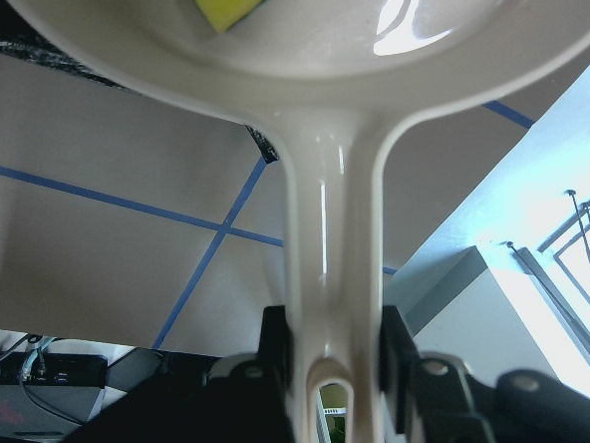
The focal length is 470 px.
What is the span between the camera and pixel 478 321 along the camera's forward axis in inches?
64.40

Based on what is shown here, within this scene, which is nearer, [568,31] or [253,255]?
[568,31]

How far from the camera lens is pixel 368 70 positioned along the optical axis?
7.38 inches

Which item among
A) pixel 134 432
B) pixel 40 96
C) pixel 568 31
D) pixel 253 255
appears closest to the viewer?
pixel 134 432

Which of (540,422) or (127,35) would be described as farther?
(127,35)

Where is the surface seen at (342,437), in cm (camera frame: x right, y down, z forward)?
(1.6, 7.3, 15.7)

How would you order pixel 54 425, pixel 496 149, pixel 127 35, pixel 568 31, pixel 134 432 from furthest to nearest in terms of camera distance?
pixel 54 425 > pixel 496 149 > pixel 127 35 > pixel 568 31 > pixel 134 432

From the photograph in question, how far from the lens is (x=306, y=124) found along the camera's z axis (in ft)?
0.476

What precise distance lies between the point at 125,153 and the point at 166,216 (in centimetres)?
8.2

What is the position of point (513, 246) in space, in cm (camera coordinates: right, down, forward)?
(80.7, 9.4, 170.9)

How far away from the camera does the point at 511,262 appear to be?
66.86 inches

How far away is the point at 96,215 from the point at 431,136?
0.338 m

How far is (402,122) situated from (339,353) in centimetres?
7.4

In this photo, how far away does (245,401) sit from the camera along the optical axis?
94 mm

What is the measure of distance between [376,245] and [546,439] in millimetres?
65

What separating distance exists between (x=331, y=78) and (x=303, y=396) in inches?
4.68

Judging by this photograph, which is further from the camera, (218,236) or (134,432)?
(218,236)

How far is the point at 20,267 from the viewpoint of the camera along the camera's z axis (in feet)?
1.596

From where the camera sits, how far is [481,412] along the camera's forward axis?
0.085 m

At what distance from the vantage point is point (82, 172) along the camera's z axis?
421mm

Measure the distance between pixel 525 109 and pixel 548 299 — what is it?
1412 mm

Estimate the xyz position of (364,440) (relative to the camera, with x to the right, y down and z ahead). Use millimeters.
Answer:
(22, 69, 146)

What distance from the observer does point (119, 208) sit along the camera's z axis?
455 millimetres
